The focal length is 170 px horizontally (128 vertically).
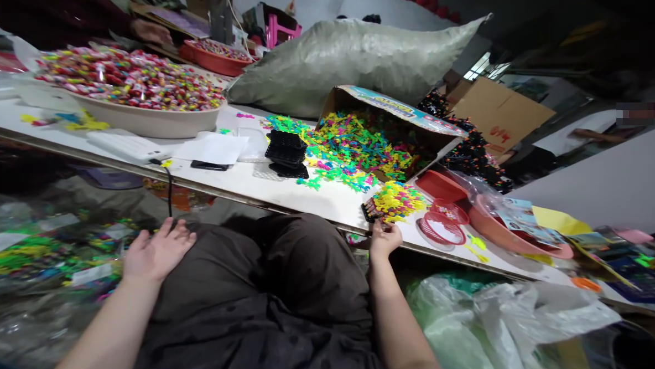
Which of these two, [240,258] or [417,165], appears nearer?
[240,258]

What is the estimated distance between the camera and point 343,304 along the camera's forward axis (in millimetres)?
297

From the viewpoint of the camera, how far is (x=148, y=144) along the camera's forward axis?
39.7 cm

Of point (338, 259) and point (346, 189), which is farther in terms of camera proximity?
point (346, 189)

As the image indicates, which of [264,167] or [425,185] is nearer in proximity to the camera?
[264,167]

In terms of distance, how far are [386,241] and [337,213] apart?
0.146 m

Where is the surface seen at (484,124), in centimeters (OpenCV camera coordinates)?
(115.0, -58.4, 128.8)

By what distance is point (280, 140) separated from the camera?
45.4 centimetres

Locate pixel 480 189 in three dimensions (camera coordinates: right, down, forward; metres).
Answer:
(0.613, 0.026, 0.699)

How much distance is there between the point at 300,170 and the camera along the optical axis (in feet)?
1.736

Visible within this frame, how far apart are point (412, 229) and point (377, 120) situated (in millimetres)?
605

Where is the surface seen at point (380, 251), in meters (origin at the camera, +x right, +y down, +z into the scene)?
(0.118, 0.200, 0.386)

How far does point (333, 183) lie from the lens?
0.571m

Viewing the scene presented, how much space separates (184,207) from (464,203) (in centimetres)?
135.1

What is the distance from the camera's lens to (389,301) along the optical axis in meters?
0.322

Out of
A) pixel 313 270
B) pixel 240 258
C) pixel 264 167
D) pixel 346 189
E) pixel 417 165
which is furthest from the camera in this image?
pixel 417 165

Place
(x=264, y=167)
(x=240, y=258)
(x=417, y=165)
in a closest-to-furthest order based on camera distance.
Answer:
(x=240, y=258) < (x=264, y=167) < (x=417, y=165)

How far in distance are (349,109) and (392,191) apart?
0.574 meters

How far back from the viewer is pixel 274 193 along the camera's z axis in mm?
452

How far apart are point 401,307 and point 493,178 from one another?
3.433ft

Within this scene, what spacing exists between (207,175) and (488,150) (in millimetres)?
1943

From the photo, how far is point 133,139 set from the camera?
389mm

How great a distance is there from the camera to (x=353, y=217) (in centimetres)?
48.0
